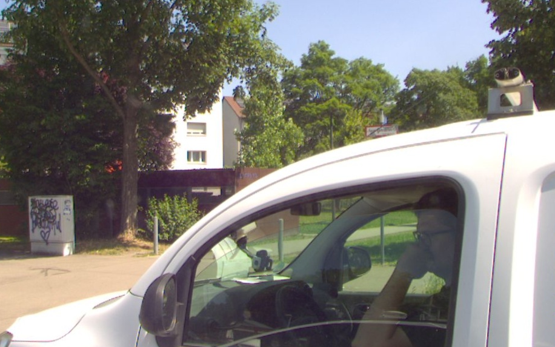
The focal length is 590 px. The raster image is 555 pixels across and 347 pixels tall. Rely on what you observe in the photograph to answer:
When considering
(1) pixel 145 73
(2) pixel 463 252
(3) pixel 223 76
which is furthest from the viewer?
(3) pixel 223 76

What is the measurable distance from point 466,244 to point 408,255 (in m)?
0.28

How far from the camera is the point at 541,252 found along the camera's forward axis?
5.23 feet

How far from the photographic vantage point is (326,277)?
137 inches

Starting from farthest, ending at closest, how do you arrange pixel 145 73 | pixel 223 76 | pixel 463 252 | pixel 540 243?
pixel 223 76 > pixel 145 73 > pixel 463 252 > pixel 540 243

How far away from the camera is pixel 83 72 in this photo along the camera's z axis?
620 inches

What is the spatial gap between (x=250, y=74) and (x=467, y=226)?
17.3m

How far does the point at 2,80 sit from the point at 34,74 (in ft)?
3.00

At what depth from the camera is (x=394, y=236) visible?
1777 millimetres

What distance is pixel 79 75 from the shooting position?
49.4ft

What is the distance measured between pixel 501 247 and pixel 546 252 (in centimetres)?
11

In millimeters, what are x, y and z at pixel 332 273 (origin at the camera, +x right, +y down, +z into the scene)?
(301, 543, 3398)

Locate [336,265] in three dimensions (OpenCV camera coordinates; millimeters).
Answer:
(321, 500, 3395)

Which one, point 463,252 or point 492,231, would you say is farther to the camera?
point 463,252

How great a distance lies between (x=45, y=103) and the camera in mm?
15212

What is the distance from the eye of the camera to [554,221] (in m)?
1.63

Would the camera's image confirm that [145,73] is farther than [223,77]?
No

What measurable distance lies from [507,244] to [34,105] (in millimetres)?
15755

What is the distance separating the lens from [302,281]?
11.1 ft

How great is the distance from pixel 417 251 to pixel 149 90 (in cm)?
1411

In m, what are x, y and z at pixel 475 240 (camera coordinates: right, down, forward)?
(0.55, 0.18, 1.77)

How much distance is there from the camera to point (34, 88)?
1599cm

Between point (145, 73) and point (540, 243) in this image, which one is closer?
point (540, 243)
